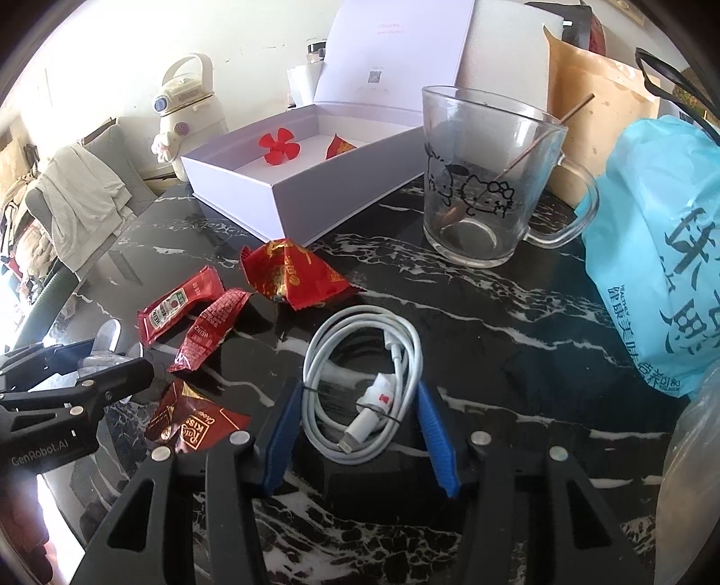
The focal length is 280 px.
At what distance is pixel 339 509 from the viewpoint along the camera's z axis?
0.323 ft

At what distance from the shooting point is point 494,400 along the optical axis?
12.4 cm

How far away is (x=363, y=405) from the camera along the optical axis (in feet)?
0.378

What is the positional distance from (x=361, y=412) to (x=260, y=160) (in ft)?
1.168

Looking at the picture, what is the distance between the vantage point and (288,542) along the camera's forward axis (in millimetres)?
88

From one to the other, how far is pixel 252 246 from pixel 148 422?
153 millimetres

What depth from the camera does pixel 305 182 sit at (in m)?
0.167

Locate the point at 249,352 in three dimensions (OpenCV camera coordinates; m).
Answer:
(-0.062, 0.023, 0.150)

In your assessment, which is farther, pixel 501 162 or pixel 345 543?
pixel 501 162

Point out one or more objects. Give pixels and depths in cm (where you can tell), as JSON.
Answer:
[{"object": "white cable", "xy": [364, 391]}, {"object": "white box", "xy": [252, 198], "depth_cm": 17.5}]

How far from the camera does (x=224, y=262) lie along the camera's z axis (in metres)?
0.200

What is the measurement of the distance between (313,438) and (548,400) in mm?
123

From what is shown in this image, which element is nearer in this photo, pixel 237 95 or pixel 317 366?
pixel 317 366

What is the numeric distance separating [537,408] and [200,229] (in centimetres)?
30.8

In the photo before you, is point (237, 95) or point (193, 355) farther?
point (237, 95)

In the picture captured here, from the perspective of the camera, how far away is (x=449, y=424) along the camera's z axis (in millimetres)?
84

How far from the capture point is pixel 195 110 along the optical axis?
231mm

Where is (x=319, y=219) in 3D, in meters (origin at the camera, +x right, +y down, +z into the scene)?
(-0.029, -0.069, 0.196)
